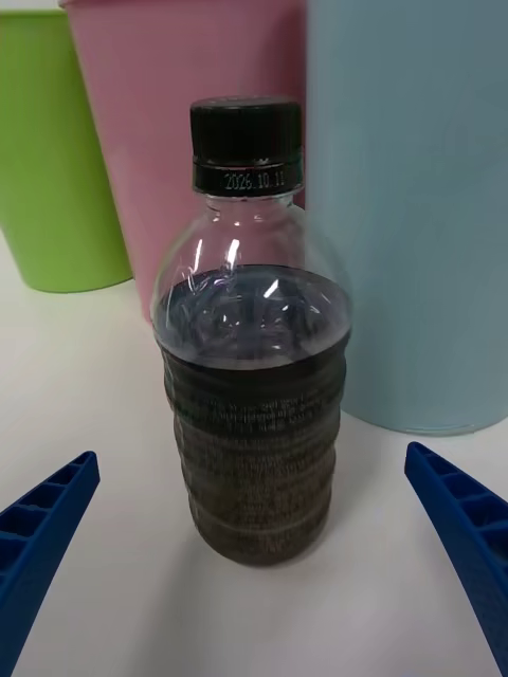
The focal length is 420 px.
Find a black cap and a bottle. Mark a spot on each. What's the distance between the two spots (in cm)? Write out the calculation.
Black cap: at (232, 146), depth ≈ 10.7 cm
Bottle: at (253, 342), depth ≈ 12.0 cm
Difference in the image plane ≈ 5.1 cm
Depth difference = 12.0 − 10.7 = 1.3 cm
Distance = √(difference in the image plane² + depth difference²) = √(5.1² + 1.3²) = 5.3 cm
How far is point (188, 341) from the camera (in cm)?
12.2
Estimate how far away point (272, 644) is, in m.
0.164
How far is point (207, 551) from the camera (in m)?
0.196
